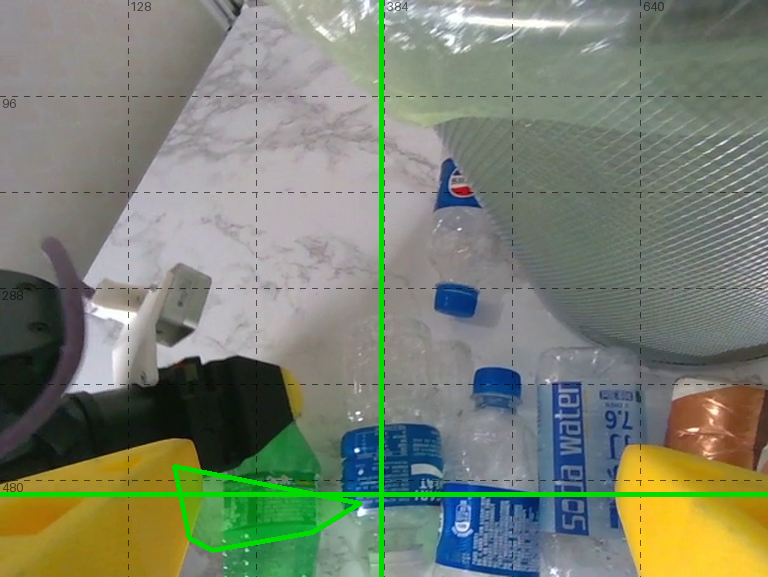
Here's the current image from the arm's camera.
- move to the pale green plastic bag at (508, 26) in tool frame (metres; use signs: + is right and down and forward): [+0.02, -0.08, +0.03]
